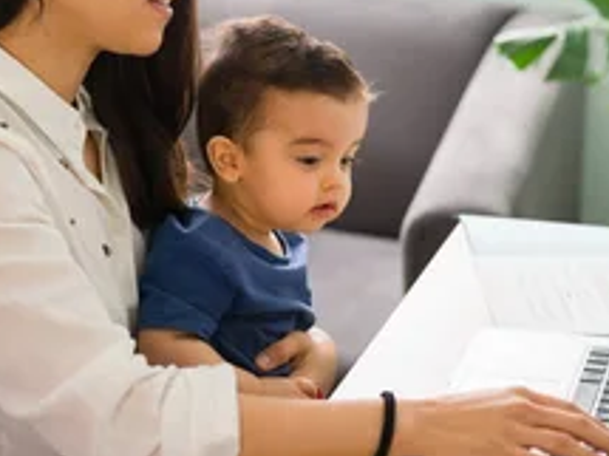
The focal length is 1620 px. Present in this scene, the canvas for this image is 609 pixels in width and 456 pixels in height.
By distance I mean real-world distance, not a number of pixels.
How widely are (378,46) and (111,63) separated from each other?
1554 millimetres

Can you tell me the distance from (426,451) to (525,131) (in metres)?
1.47

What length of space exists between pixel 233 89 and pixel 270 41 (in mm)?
57

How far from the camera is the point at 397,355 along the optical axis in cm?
143

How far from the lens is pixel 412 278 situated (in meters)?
2.30

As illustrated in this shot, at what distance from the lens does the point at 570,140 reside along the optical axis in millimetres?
2973

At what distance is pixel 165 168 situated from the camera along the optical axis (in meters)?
1.49

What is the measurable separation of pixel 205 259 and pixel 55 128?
18 centimetres

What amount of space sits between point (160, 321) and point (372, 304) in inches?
45.7

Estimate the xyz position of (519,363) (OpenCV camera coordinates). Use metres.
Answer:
(0.18, 0.11, 1.37)

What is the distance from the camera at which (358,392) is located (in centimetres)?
133

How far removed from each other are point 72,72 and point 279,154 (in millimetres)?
214

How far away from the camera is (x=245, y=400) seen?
118 cm

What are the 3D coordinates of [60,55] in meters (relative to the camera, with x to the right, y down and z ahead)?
(-0.21, -0.15, 1.37)

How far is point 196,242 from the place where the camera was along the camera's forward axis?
1.44 meters

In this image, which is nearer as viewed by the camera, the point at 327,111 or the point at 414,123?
the point at 327,111

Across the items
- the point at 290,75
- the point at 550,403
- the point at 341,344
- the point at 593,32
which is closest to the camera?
the point at 550,403

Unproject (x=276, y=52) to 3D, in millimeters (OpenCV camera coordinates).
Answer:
(-26, -163, 1495)

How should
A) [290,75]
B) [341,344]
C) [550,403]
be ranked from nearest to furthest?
[550,403] → [290,75] → [341,344]

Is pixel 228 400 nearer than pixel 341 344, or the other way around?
pixel 228 400

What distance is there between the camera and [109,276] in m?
1.38

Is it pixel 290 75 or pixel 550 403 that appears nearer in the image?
pixel 550 403

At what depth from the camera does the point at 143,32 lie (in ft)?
4.44
